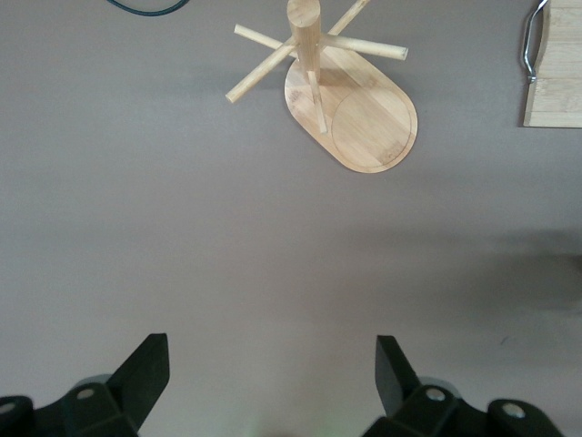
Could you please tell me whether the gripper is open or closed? It is open.
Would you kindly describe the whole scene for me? A plain grey surface is seen from above, with two black gripper fingers at the bottom edge. Near the top stands a light wooden stand with a central post, several pegs and a rounded base. Part of a wooden board with a metal handle shows at the upper right, and a dark curved edge is just visible at the upper left.
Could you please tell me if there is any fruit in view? No, there isn't.
nearer the camera? the rack @ (364, 114) or point (90, 350) the rack @ (364, 114)
